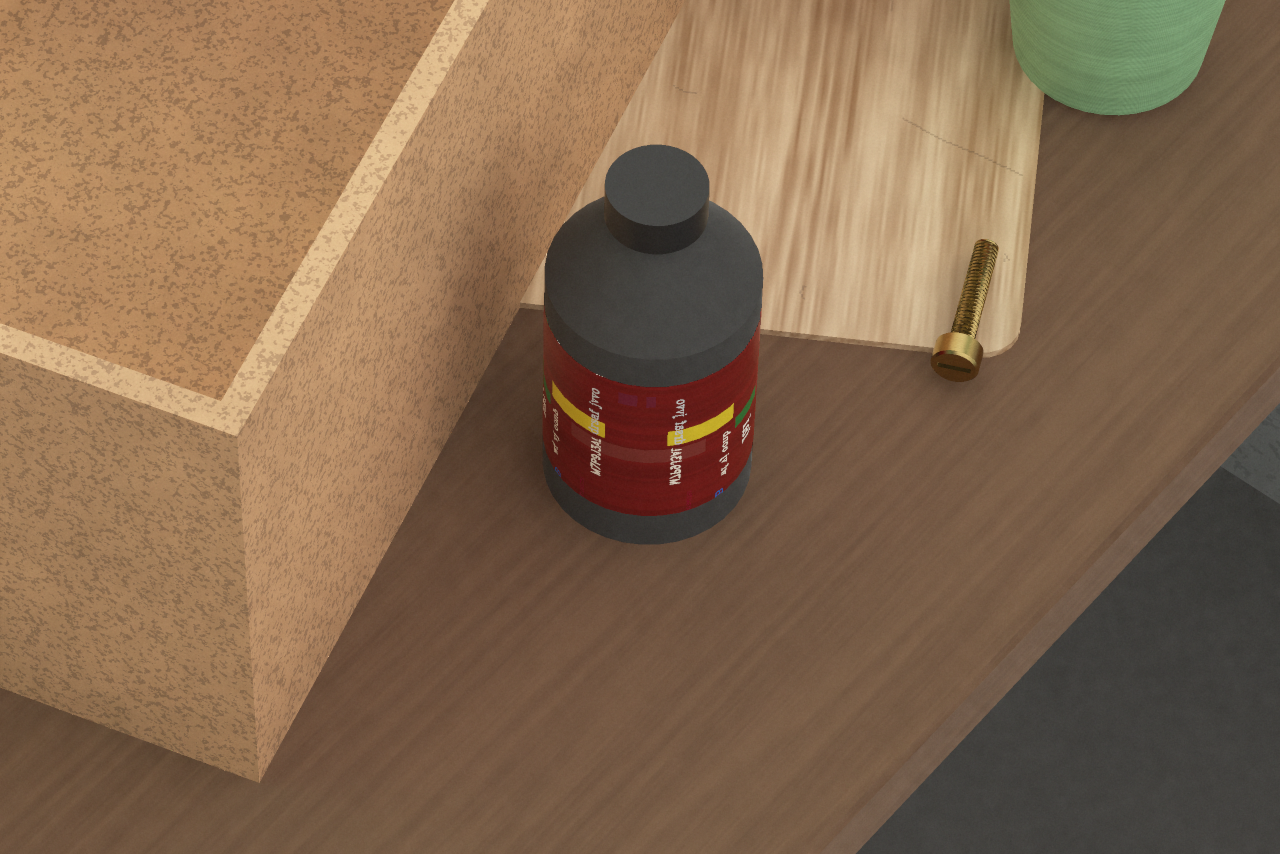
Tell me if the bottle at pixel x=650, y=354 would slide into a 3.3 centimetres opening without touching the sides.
No

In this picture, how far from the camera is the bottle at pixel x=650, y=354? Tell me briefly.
157 centimetres.

